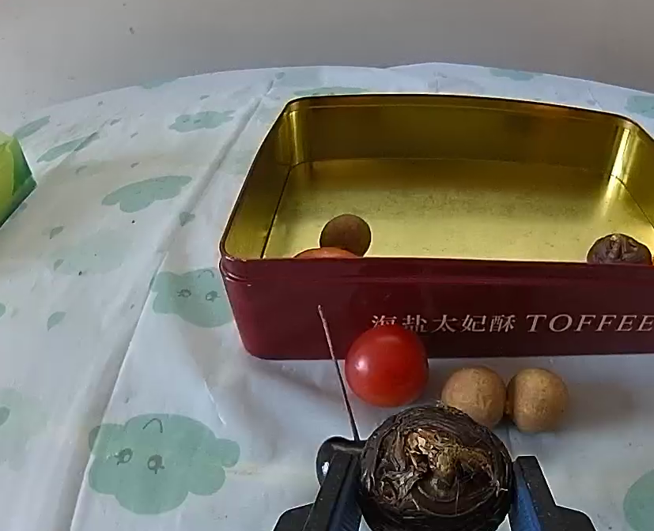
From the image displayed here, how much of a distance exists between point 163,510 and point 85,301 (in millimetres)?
138

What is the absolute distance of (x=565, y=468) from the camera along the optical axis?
0.148 meters

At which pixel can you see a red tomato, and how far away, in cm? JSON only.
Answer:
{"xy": [387, 364], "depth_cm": 16.6}

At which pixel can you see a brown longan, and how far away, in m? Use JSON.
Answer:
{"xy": [345, 234], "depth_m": 0.235}

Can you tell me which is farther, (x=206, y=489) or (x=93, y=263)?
(x=93, y=263)

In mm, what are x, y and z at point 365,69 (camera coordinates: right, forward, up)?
(33, 504, 215)

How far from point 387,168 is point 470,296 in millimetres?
170

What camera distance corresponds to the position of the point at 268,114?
0.423 meters

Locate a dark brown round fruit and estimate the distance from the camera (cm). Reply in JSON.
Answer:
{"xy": [435, 491], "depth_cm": 9.4}

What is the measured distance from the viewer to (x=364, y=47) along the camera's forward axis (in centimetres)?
62.2

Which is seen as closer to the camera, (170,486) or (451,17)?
(170,486)

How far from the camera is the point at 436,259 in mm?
168

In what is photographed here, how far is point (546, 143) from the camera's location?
12.05 inches

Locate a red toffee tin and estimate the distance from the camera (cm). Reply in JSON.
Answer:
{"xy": [486, 321], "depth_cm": 17.9}

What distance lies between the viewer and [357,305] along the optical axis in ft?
0.592

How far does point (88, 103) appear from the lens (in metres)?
0.544

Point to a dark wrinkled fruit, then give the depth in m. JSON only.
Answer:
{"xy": [618, 250], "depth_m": 0.211}

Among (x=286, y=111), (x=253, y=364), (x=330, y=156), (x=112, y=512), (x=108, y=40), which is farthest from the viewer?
(x=108, y=40)

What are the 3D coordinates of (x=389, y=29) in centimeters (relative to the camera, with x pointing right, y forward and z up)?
(6.8, 60.1, 32.1)

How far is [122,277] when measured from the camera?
0.261 meters

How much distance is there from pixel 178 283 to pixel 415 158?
180mm

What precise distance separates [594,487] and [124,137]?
0.463 m
